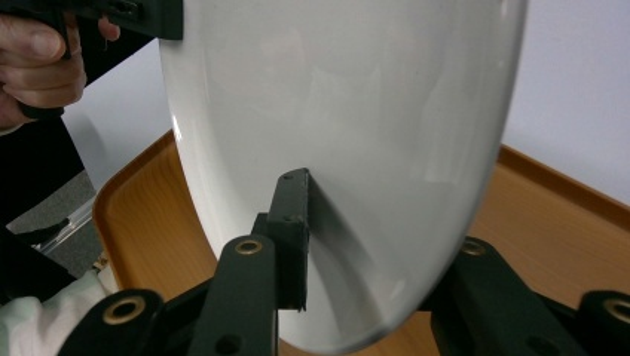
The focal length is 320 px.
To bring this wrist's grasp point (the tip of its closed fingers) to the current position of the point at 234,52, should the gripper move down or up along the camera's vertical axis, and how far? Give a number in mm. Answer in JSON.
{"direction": "up", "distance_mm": 70}

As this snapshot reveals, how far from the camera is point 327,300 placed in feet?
0.303

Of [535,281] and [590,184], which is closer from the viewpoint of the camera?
[535,281]

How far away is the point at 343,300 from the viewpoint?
0.089 meters

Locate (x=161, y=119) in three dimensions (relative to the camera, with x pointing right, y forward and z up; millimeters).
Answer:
(-177, 373, 68)

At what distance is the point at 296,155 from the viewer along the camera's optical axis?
0.122 metres

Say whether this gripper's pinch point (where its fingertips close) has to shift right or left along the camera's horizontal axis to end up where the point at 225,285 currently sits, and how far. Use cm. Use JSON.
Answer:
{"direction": "left", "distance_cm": 2.5}

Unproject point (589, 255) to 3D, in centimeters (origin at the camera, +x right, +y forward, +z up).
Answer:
(15.2, 17.8, -4.4)

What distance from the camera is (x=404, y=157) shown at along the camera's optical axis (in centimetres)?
7.4

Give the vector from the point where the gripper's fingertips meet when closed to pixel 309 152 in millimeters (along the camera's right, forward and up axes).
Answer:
(-10, 1, 16)

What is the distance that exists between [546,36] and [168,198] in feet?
1.186

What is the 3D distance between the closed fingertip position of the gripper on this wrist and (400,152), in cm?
4.1

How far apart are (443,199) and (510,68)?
0.086 ft

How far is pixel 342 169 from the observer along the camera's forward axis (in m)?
0.095

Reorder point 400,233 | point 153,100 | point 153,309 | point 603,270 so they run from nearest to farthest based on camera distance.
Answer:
point 153,309
point 400,233
point 603,270
point 153,100

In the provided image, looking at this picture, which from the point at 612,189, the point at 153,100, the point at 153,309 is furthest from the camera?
the point at 153,100

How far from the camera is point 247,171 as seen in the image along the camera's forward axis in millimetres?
162

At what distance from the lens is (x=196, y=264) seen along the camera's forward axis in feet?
0.810

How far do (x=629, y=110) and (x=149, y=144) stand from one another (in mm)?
418

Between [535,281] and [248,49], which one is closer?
[248,49]

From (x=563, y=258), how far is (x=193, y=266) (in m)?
0.243

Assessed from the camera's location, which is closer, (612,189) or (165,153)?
(612,189)

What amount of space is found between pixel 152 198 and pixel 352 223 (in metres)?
0.266

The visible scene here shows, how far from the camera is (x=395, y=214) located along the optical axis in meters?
0.077

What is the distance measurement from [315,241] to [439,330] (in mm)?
44

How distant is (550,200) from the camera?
0.653 ft

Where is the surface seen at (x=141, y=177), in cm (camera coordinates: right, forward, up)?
(-17.3, 32.3, 0.0)
